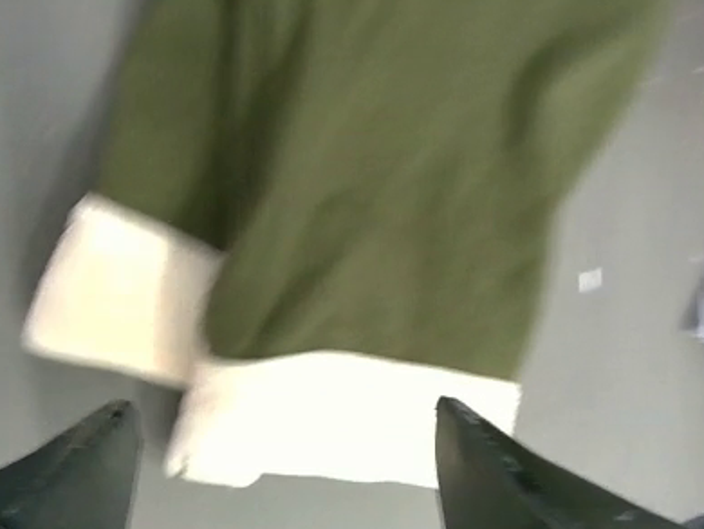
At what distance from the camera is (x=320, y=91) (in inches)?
7.48

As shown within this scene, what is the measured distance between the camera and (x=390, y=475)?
215 millimetres

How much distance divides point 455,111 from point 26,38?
4.85 inches

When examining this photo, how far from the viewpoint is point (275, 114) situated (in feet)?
0.589

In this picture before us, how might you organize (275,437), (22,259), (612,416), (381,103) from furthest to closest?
(612,416) → (381,103) → (275,437) → (22,259)

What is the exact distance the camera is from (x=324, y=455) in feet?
0.652

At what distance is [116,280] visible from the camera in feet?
0.551

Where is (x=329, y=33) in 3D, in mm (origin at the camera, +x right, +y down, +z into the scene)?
(-6, -60, 190)

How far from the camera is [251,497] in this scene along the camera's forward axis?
20.6 cm

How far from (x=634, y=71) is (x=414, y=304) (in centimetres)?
10.6

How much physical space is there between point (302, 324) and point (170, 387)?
4.0 centimetres

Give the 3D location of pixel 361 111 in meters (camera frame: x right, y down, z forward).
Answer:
(0.002, -0.043, 0.203)

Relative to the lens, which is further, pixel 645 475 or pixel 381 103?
pixel 645 475

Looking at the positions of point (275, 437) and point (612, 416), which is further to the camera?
point (612, 416)

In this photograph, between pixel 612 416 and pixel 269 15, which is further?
pixel 612 416

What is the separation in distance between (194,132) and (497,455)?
109 mm

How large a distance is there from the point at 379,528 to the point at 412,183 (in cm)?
11.5

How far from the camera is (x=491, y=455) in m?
0.108

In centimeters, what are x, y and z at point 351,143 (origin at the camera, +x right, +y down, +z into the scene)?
(-0.1, -3.4, 20.3)

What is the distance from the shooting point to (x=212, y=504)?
19.9 cm

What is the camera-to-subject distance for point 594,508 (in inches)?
3.47

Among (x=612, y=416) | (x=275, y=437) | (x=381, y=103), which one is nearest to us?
(x=275, y=437)

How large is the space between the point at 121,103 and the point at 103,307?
49 millimetres
